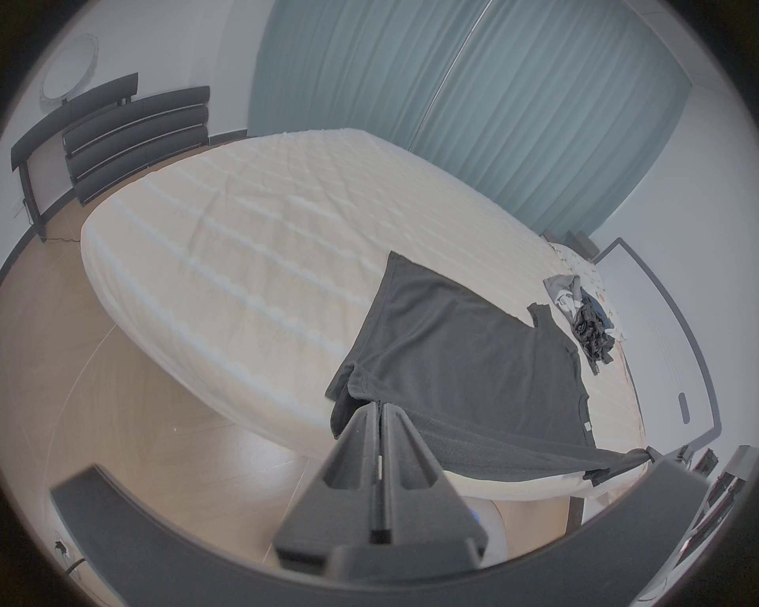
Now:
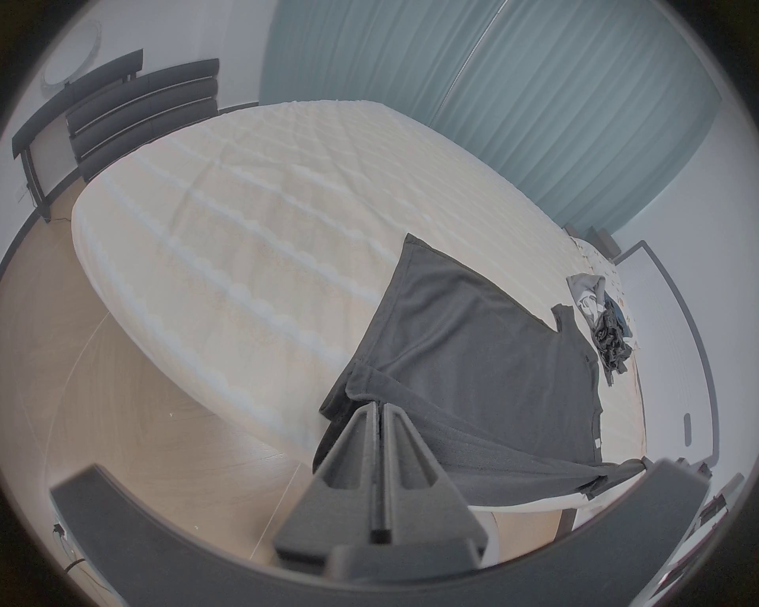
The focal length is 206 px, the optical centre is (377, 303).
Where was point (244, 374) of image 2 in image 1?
[264, 365]
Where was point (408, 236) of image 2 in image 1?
[391, 253]
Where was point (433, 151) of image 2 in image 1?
[412, 175]
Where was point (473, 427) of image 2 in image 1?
[457, 405]
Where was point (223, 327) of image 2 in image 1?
[244, 329]
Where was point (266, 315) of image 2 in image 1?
[279, 319]
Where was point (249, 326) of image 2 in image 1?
[266, 328]
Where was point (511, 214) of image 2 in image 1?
[487, 227]
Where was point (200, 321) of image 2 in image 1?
[224, 325]
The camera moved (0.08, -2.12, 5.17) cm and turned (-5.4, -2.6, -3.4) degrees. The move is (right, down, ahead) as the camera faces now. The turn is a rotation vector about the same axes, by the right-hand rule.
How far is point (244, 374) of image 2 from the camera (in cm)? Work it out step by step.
In image 1: (264, 365)
Lens distortion: too large to triangulate
Estimated depth ≈ 15.2 cm
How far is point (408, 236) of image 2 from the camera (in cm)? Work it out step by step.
In image 1: (391, 253)
Lens distortion: small
Without the rotation = (391, 253) rotated by (5.4, 2.6, 3.4) degrees = (405, 233)
Parallax in x = 405 - 408 = -3 px, too small to triangulate
Estimated depth ≈ 30.8 cm
